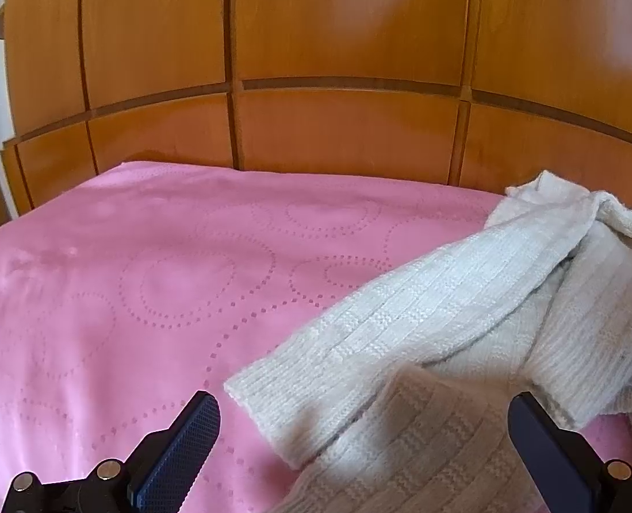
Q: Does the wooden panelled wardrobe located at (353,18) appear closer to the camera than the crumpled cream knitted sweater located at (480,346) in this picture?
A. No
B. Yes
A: A
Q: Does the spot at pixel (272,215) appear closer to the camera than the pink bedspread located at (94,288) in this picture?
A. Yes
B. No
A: B
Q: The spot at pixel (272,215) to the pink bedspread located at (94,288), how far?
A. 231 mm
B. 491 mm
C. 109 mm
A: A
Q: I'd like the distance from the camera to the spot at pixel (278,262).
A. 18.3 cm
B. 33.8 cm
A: B
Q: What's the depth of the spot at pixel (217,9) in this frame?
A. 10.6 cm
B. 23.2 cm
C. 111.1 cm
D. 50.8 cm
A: D
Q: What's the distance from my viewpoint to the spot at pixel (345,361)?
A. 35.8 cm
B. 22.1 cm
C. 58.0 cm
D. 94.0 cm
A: B
